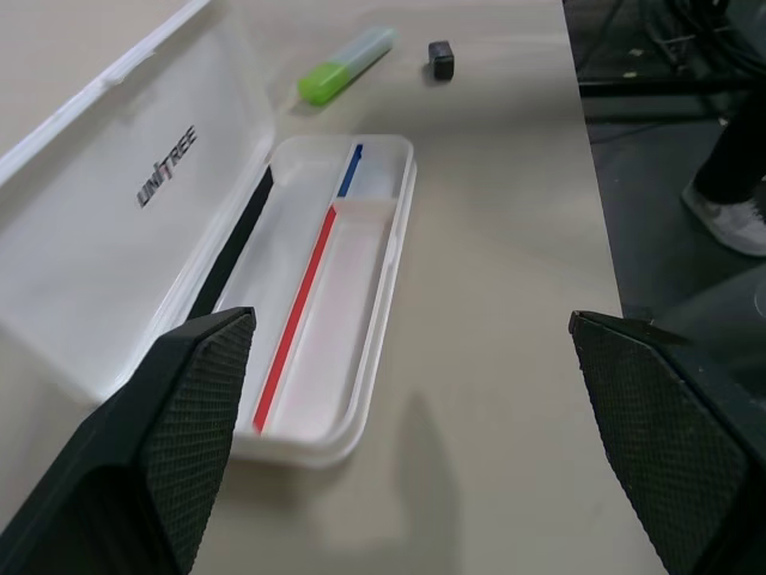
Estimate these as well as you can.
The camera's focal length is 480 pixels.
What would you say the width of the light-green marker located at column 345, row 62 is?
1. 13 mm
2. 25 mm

2.

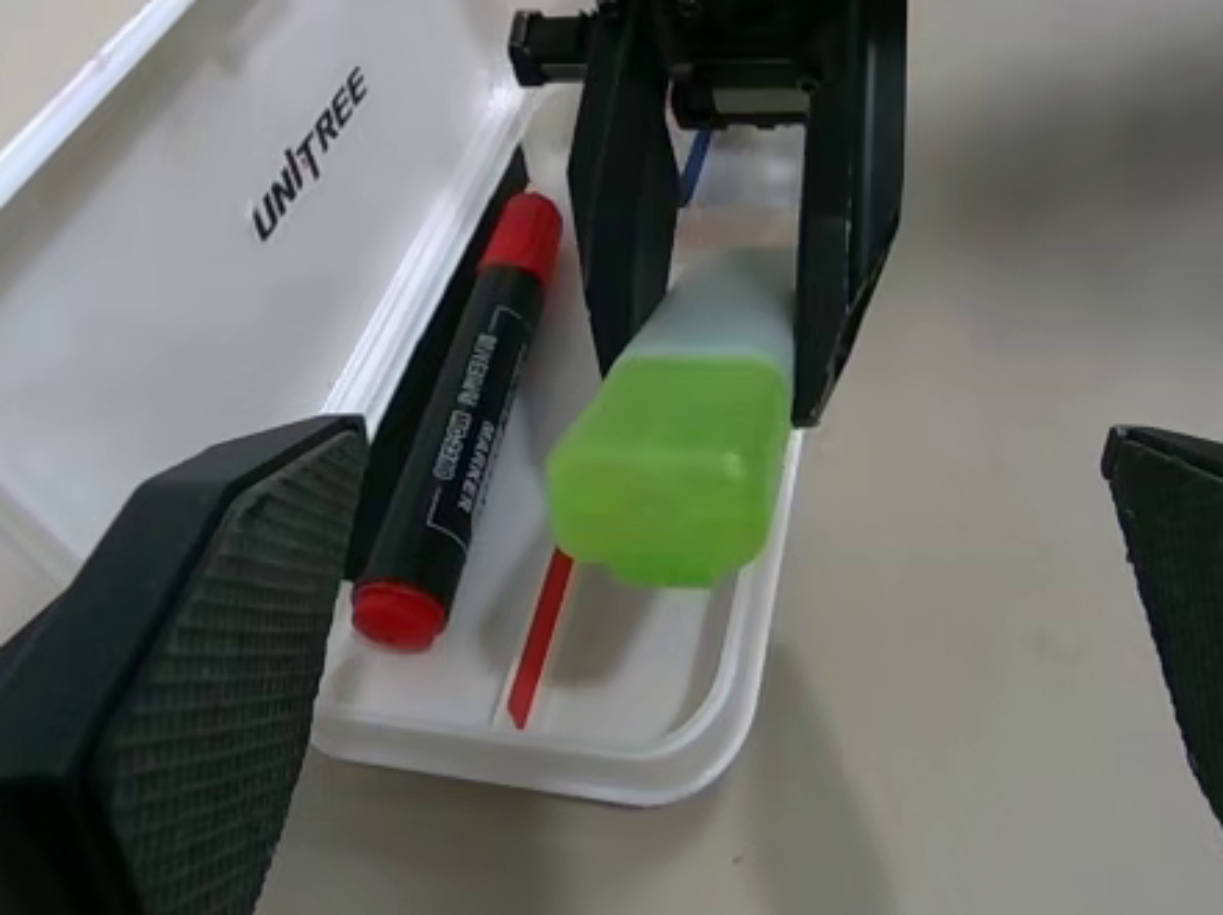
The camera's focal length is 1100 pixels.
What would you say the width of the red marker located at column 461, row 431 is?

16 mm

